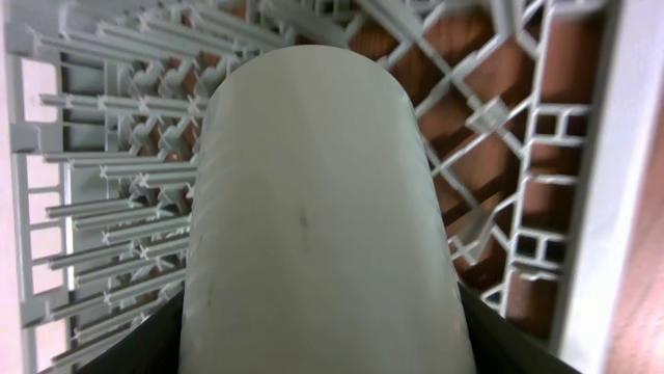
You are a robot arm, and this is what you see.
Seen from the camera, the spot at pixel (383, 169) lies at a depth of 3.0 inches.
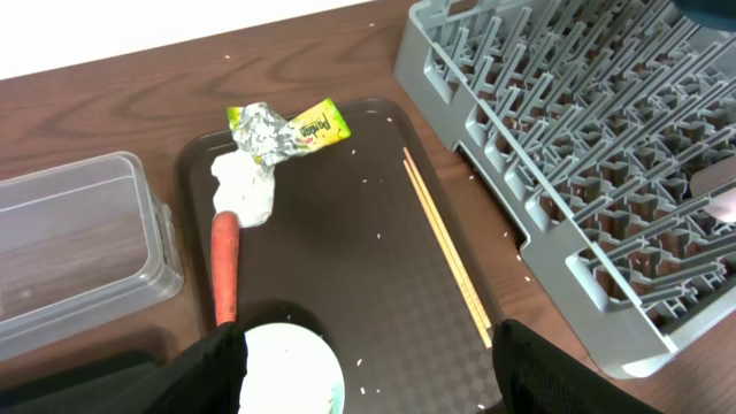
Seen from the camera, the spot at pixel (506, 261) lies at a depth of 17.4 inches.
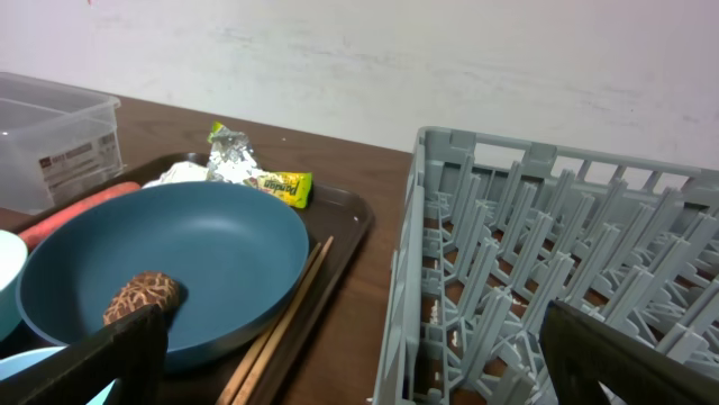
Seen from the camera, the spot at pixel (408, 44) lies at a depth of 21.3 inches.
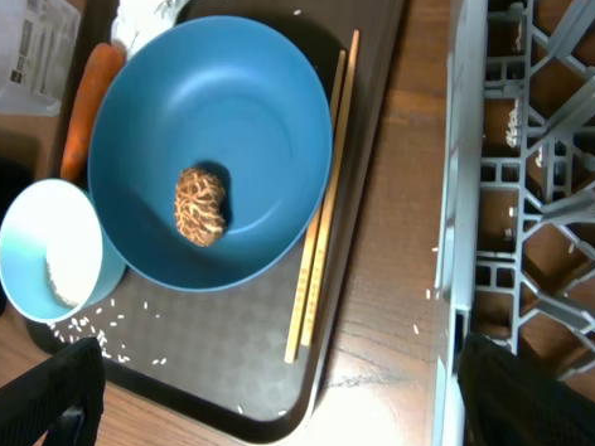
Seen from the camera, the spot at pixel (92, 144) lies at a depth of 12.8 inches.
